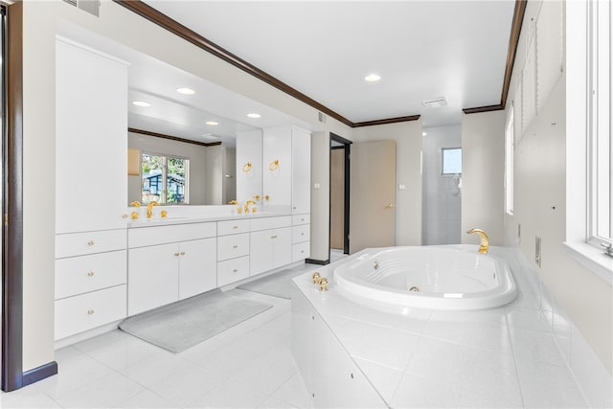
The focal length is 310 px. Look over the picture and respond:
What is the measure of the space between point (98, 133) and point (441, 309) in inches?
87.5

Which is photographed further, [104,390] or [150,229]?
[150,229]

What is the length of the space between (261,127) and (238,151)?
0.54 metres

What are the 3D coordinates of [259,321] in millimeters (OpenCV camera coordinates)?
(-372, 918, 2473)

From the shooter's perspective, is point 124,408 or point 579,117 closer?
point 579,117

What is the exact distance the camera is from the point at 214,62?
266 cm

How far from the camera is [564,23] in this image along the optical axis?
3.50ft

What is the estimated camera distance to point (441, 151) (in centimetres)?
566

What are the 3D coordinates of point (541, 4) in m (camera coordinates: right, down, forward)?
(1.13, -0.96, 1.51)

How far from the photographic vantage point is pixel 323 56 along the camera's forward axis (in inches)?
112

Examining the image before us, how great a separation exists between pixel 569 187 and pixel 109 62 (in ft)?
8.44

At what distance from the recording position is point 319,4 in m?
2.11

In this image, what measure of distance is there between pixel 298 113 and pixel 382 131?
1.89 meters

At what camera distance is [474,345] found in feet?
3.39

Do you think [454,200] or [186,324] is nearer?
[186,324]

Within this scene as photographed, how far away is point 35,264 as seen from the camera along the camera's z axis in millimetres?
1613

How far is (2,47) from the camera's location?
1.53 m

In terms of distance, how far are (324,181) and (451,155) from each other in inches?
102

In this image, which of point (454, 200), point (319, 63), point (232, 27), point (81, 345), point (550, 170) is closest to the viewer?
point (550, 170)

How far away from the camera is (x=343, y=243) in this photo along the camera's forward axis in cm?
566

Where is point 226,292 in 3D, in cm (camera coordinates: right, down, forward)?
(-82, 91, 324)

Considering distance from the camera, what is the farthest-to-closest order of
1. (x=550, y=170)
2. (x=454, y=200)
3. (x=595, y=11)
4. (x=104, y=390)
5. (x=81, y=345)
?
(x=454, y=200) > (x=81, y=345) > (x=104, y=390) > (x=550, y=170) > (x=595, y=11)

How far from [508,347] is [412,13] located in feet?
7.08
